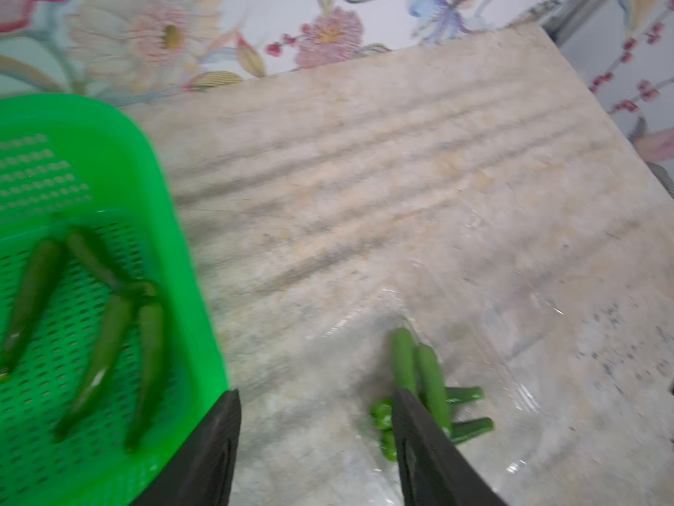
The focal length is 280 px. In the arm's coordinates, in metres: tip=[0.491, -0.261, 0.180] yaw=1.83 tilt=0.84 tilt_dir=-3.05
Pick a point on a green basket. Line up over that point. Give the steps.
Green basket: pixel (20, 160)
Where the gripper would land: (285, 378)
Gap right in the picture ~ -0.198 m
Gap up in the picture ~ 0.139 m
Picture right, in the arm's axes = (cos(yaw), sin(yaw)) = (cos(1.83), sin(1.83)) = (-0.256, 0.967)
Picture up, in the arm's axes = (-sin(yaw), cos(yaw)) = (-0.967, -0.256)
Move = gap right * picture right + gap up * picture up = -0.198 * (-0.256, 0.967) + 0.139 * (-0.967, -0.256) = (-0.084, -0.227) m
Goal = tip + move = (0.491, -0.261) + (-0.084, -0.227) = (0.407, -0.488) m
Length of the move = sqrt((-0.084)**2 + (-0.227)**2) = 0.242 m
Lined up before moving (within 0.02 m)? 0.242 >= 0.02, so no
